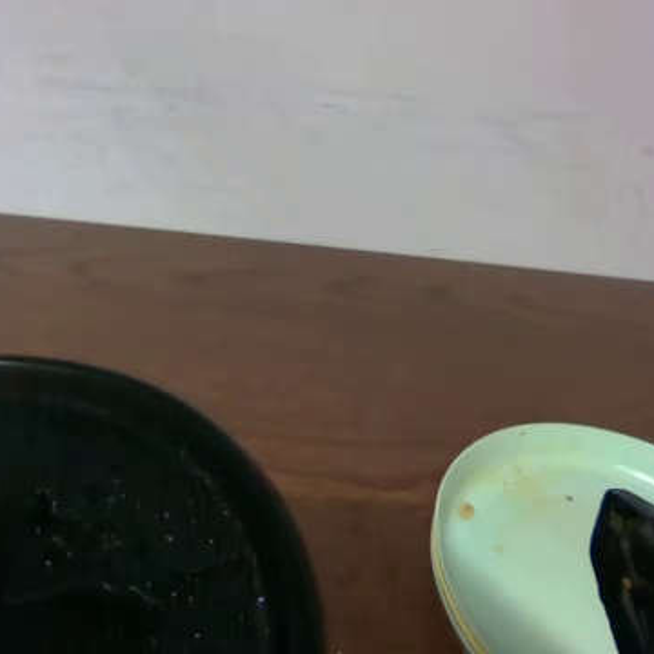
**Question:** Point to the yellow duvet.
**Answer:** I can't tell, because I don't see any yellow duvet.

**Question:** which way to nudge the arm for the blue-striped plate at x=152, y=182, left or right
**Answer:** This image doesn't seem to have a blue-striped plate in it.

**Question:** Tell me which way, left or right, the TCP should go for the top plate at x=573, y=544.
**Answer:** Right.

